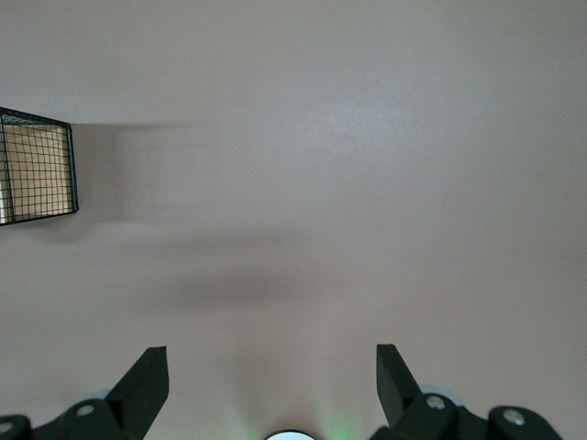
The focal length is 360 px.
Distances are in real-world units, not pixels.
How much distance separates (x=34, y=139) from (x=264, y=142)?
0.36 meters

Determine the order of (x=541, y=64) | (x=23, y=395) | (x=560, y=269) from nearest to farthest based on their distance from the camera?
1. (x=541, y=64)
2. (x=560, y=269)
3. (x=23, y=395)

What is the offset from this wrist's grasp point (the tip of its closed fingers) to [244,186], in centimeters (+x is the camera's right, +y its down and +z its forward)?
(-8.0, -12.2, 46.7)

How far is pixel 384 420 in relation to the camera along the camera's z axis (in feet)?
2.27

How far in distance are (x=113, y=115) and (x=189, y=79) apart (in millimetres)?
150

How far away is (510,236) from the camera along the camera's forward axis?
634 mm

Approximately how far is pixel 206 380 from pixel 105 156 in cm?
46.2

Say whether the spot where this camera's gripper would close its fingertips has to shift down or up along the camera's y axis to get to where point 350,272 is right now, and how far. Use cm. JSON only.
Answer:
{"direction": "down", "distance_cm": 3.4}

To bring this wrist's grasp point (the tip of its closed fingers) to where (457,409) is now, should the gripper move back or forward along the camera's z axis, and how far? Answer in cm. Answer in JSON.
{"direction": "back", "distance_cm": 6.3}

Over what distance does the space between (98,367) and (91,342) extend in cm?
5.2

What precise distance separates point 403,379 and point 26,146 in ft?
2.10

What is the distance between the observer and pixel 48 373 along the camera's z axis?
0.69 metres

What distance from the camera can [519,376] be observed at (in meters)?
0.67

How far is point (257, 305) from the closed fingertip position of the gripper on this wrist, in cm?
51.2

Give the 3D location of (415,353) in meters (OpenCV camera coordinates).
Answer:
(0.228, 0.251, 0.670)

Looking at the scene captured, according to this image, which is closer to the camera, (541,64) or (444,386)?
(541,64)

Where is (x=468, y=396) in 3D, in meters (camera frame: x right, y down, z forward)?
(0.334, 0.339, 0.681)

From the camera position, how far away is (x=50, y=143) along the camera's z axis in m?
0.58

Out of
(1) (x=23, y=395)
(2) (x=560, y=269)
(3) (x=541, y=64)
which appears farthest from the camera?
(1) (x=23, y=395)

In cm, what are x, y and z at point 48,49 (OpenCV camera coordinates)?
(-42.5, -29.5, 60.3)

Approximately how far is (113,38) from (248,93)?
0.811 ft

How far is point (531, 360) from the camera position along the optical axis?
66.8 centimetres

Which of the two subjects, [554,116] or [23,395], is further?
[23,395]

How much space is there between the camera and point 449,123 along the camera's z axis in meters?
0.61

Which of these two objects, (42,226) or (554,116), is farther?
(42,226)

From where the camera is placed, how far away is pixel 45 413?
70.3 cm

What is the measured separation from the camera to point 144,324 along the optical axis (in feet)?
2.21
